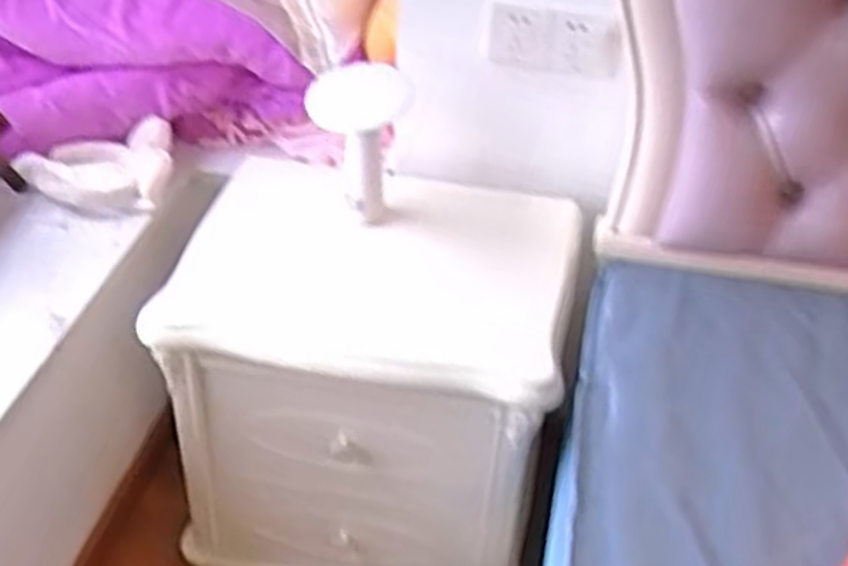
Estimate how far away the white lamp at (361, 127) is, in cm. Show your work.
Edge pixels: (396, 68), (361, 219)
True span: about 18.6 cm
Apparent span = sqrt((396 - 361)^2 + (219 - 68)^2) = 155 px
Focal length: about 990 px
Depth = focal length * true span / apparent span = 990 * 18.6 / 155 = 118.8 cm
